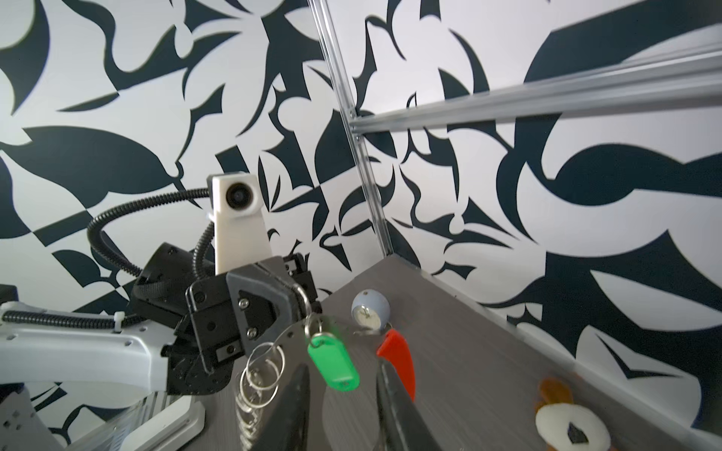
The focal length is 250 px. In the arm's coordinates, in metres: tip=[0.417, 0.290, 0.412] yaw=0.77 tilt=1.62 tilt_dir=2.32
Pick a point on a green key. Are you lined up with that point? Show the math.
Green key: at (329, 354)
Where the gripper would land if it went straight down: below the image
Error right in the image ≈ -0.016 m
Error up in the image ≈ 0.034 m
Image right, in the arm's axes = (cos(yaw), sin(yaw)) = (cos(0.77), sin(0.77)) = (0.718, 0.696)
Image up, in the arm's axes = (-sin(yaw), cos(yaw)) = (-0.696, 0.718)
Move = error right * image right + error up * image up = -0.016 * (0.718, 0.696) + 0.034 * (-0.696, 0.718) = (-0.035, 0.013) m
Target = tip + move = (0.417, 0.290) + (-0.035, 0.013) = (0.382, 0.303) m
Distance to move = sqrt((-0.035)^2 + 0.013^2) = 0.037 m
Lined up (within 0.02 m)? 0.037 >= 0.02, so no
